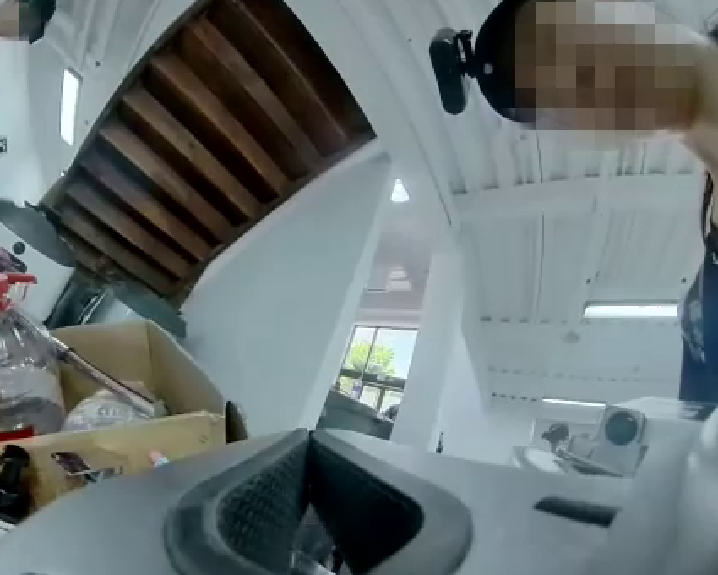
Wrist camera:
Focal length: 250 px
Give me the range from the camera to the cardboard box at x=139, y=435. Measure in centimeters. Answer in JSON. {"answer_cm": 22}
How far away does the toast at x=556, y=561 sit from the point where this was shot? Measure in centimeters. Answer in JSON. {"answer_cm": null}
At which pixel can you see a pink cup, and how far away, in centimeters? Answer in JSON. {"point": null, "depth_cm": null}
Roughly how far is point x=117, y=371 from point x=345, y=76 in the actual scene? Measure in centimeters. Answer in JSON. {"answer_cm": 161}
